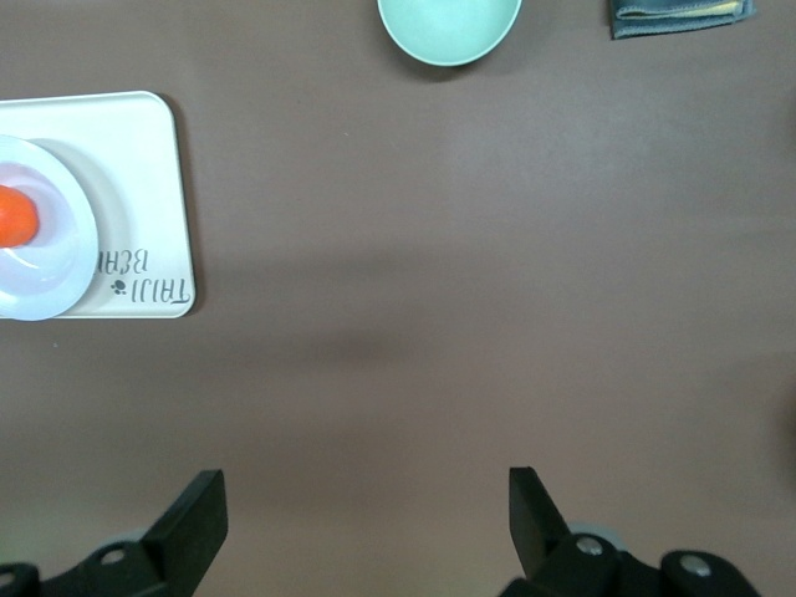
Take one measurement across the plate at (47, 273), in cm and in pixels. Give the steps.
Real size ~ 20.5 cm
Opposite edges: (49, 153), (49, 317)
Size in pixels = 317 - 153 = 164 px
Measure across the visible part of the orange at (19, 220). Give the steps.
Real size ~ 6.2 cm
Opposite edges: (19, 192), (19, 244)
Size in pixels = 244 - 192 = 52 px
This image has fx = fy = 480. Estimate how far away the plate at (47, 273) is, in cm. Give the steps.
Distance = focal length * real size / size in pixels = 480 * 20.5 / 164 = 60.0 cm
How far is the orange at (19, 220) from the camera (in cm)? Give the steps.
Distance = focal length * real size / size in pixels = 480 * 6.2 / 52 = 57.2 cm
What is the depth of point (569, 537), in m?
0.108
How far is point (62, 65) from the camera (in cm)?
55.8
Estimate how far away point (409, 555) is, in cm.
62.8
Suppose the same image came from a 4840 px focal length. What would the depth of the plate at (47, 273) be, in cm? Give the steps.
Distance = focal length * real size / size in pixels = 4840 * 20.5 / 164 = 605.0 cm
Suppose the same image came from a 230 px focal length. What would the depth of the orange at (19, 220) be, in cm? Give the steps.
Distance = focal length * real size / size in pixels = 230 * 6.2 / 52 = 27.4 cm
